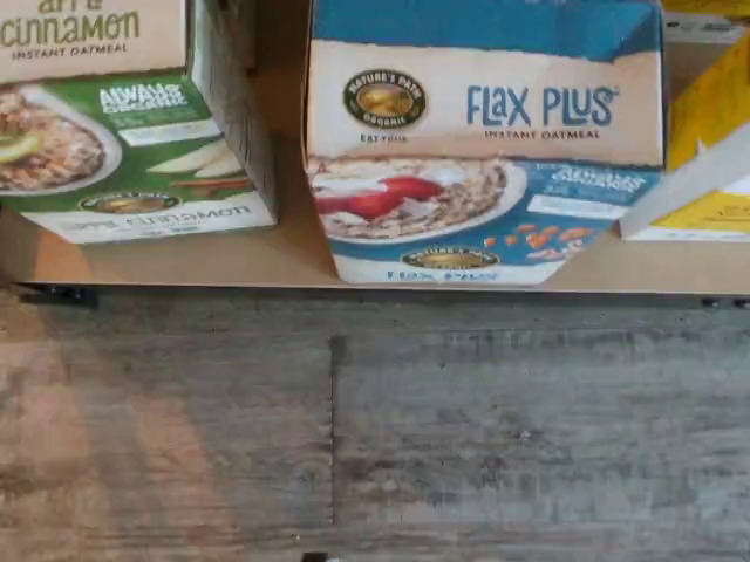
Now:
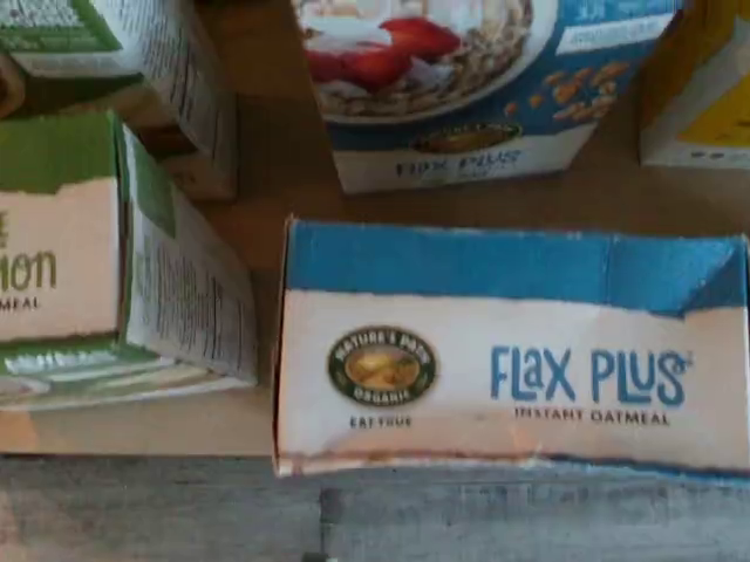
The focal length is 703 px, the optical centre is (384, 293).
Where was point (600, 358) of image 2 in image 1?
[550, 94]
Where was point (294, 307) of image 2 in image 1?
[318, 51]
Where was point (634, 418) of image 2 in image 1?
[574, 135]
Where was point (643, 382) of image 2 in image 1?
[582, 109]
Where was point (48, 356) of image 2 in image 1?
[133, 89]
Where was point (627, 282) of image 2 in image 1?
[571, 37]
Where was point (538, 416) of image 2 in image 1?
[502, 136]
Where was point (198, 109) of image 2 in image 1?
out of view
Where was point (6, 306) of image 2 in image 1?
[102, 50]
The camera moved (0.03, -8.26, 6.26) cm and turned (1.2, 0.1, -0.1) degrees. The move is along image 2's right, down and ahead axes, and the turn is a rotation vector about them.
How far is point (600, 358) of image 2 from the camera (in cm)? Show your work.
Same point in image 1: (550, 94)
Lens distortion: small
Corrected for the turn = (550, 94) rotated by (-1.2, -0.1, 0.1) degrees = (548, 110)
Disparity in y = 110 − 358 = -248 px
Pixels from centre = 110 − 293 = -183 px
Depth = (focal length × move down − pixels from centre × move ahead) ÷ disparity = (703 × (-8.26) − (-183) × 6.26) ÷ (-248) = (-5806.78 − (-1145.58)) ÷ (-248) = -4661.2 ÷ (-248) = 18.8 cm
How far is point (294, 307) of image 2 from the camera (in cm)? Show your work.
Same point in image 1: (318, 51)
Lens distortion: small
Corrected for the turn = (318, 51) rotated by (-1.2, -0.1, 0.1) degrees = (318, 67)
Disparity in y = 67 − 307 = -240 px
Pixels from centre = 67 − 293 = -226 px
Depth = (focal length × move down − pixels from centre × move ahead) ÷ disparity = (703 × (-8.26) − (-226) × 6.26) ÷ (-240) = (-5806.78 − (-1414.76)) ÷ (-240) = -4392.02 ÷ (-240) = 18.3 cm
